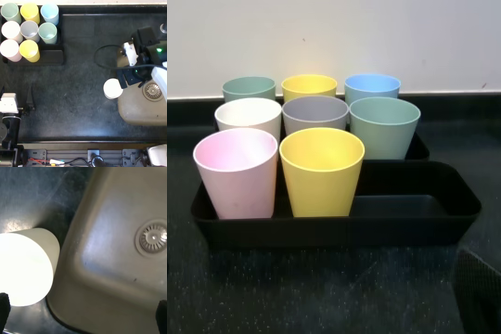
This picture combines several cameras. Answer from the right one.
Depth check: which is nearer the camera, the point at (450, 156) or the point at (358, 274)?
The point at (358, 274)
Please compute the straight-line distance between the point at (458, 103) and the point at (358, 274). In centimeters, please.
Approximately 42.1 centimetres
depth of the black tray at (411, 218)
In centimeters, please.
Approximately 28.7 centimetres
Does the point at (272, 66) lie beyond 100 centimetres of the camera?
No
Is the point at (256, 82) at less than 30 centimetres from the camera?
No
